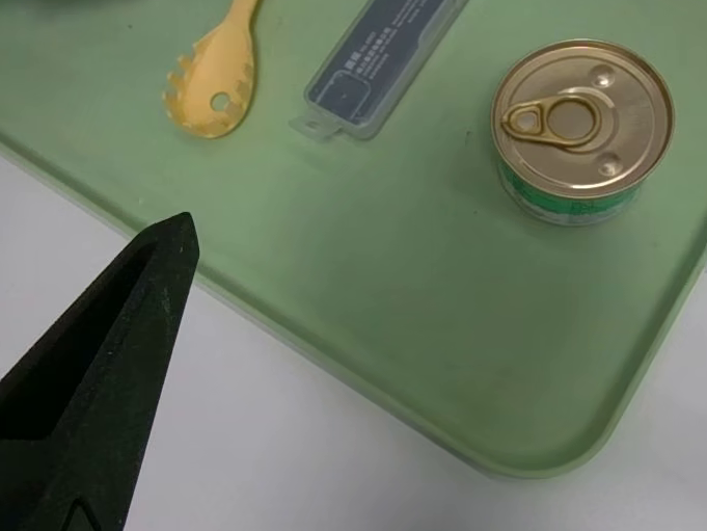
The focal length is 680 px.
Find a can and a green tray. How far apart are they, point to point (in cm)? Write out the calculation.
Can: pixel (583, 106), depth ≈ 25.3 cm
Green tray: pixel (487, 314), depth ≈ 27.0 cm
Gap in the image plane ≈ 8.6 cm
Depth gap = 27.0 - 25.3 = 1.7 cm
Total distance = √(gap in the image plane² + depth gap²) = √(8.6² + 1.7²) = 8.8 cm
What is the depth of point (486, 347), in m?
0.267
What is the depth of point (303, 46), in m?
0.320
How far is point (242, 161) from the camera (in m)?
0.307
